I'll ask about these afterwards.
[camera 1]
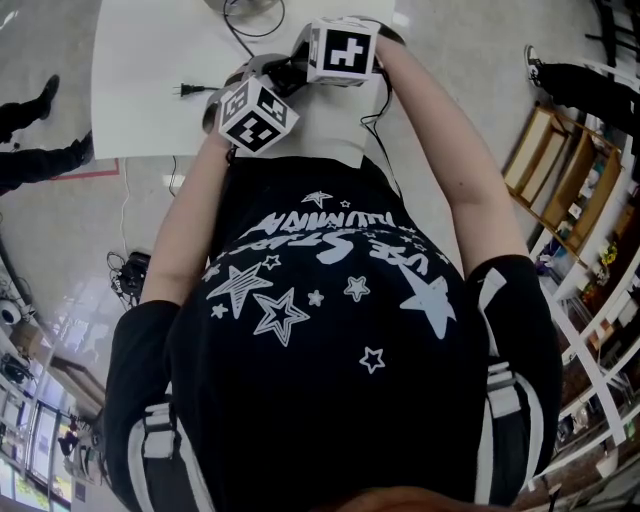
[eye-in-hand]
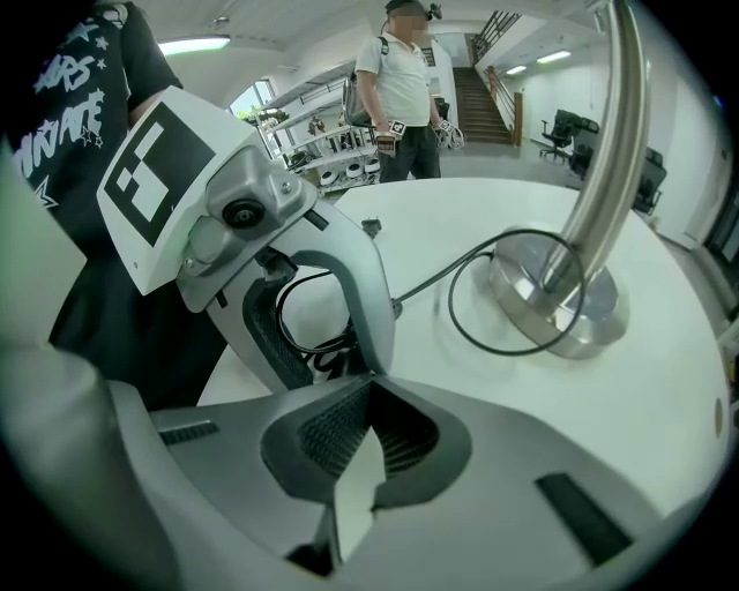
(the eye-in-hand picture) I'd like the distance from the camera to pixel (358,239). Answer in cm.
10.7 cm
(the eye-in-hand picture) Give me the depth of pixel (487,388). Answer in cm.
10.0 cm
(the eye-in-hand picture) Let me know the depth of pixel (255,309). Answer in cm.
10.6 cm
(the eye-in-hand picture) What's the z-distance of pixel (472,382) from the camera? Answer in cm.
10.6 cm
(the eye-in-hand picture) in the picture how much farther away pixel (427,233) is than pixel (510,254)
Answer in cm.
10.1 cm
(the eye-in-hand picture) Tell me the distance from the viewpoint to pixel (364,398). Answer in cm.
7.4 cm
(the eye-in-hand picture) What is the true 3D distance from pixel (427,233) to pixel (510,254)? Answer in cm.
12.1 cm
